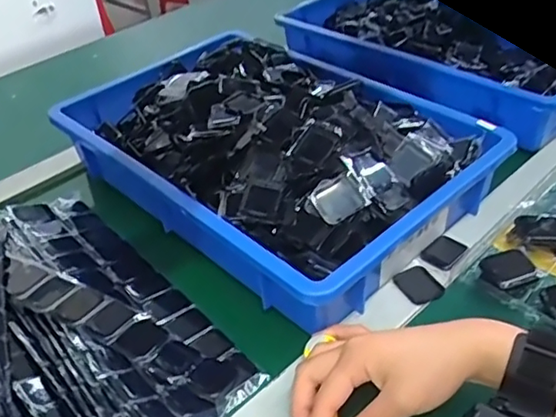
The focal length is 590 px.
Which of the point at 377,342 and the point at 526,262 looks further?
the point at 526,262

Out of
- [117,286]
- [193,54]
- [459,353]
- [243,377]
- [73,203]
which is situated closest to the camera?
[459,353]

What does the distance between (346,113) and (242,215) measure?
163mm

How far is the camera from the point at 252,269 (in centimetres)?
49.0

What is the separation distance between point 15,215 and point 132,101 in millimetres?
205

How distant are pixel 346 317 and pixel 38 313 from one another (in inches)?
10.26

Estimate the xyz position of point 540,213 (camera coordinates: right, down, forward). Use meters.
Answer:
(0.253, 0.005, 0.569)

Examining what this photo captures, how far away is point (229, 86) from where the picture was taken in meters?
0.64

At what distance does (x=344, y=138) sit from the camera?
54.6 cm

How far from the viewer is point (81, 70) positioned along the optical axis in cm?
100.1

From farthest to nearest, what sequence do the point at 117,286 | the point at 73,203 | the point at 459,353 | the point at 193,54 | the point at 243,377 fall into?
the point at 193,54 > the point at 73,203 > the point at 117,286 > the point at 243,377 > the point at 459,353

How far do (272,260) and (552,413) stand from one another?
21.8cm

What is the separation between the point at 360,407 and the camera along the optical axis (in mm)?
410

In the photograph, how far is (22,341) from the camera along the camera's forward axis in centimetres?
47.8

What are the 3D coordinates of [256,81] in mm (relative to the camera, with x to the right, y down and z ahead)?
(-24, -144, 669)

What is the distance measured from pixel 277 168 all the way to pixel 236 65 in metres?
0.23

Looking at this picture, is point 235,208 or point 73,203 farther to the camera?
point 73,203

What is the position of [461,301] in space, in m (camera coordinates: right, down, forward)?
(0.156, 0.080, 0.502)

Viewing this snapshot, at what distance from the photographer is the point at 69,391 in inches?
17.24

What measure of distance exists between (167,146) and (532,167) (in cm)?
39.5

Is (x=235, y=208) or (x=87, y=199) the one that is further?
(x=87, y=199)

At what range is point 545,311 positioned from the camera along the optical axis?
472 mm

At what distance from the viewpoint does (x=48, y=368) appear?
1.501 feet
